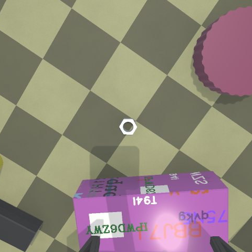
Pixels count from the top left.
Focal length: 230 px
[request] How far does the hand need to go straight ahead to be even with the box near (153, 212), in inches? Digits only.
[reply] 1.5
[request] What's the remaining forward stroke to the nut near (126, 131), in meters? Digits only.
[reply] 0.070
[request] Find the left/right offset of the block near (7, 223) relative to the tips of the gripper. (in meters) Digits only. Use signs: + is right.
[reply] -0.118
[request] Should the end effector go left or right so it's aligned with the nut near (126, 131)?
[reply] left
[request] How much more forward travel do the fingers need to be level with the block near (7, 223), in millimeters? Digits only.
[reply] 58
